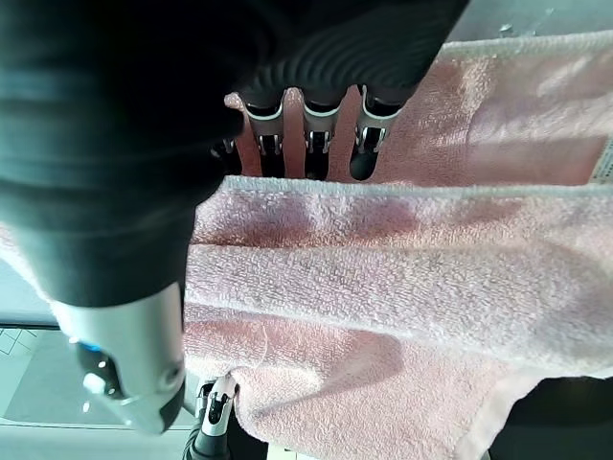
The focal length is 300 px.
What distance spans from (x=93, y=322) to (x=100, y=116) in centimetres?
4.3

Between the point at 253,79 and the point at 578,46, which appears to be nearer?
the point at 253,79

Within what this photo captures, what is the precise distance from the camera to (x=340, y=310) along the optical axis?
4.52 inches

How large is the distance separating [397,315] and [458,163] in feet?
0.300

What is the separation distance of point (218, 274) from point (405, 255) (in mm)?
72

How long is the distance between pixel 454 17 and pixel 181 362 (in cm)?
12.1

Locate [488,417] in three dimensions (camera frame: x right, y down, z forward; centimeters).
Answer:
(11.9, 10.4, 18.2)

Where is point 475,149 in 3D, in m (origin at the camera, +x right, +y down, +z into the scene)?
(0.093, -0.048, 0.151)

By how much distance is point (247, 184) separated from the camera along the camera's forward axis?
117 millimetres

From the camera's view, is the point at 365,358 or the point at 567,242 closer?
the point at 567,242

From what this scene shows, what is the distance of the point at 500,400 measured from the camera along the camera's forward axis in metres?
0.180

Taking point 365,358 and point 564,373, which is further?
point 365,358

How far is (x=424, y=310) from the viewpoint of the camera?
0.113m

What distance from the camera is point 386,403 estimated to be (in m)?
0.198

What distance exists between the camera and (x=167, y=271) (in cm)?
6.9

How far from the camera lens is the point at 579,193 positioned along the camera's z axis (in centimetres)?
12.2

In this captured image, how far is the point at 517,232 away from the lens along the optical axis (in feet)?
0.408

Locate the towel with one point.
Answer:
(402, 278)
